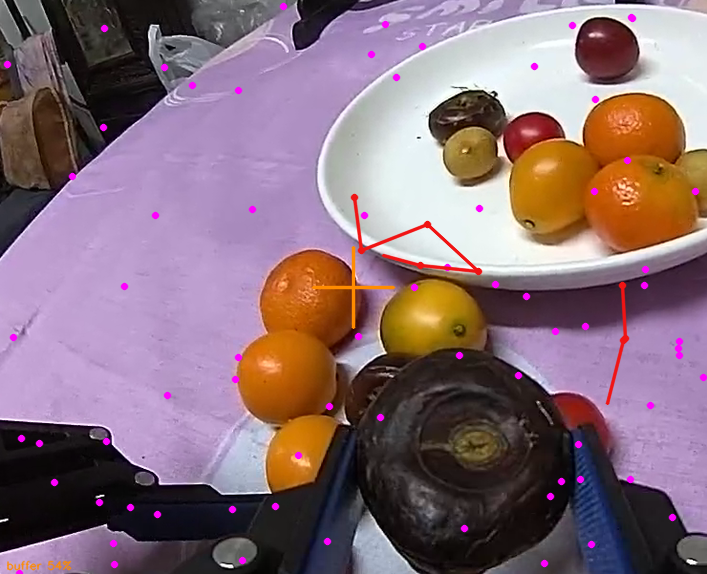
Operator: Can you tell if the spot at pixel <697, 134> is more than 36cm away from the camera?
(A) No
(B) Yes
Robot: (A)
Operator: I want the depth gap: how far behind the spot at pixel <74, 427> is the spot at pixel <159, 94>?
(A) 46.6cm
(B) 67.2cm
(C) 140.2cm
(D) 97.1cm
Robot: (C)
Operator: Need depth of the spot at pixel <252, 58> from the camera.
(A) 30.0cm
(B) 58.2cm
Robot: (B)
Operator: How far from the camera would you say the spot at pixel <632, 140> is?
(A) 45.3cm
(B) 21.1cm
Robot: (B)
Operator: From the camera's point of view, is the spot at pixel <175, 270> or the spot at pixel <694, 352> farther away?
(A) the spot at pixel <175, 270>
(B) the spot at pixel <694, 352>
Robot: (A)
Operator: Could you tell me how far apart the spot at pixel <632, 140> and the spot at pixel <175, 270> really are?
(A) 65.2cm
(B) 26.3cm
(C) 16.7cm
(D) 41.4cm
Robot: (B)
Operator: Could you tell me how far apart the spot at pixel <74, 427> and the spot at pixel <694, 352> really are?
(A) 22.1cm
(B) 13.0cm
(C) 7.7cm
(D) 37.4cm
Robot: (A)
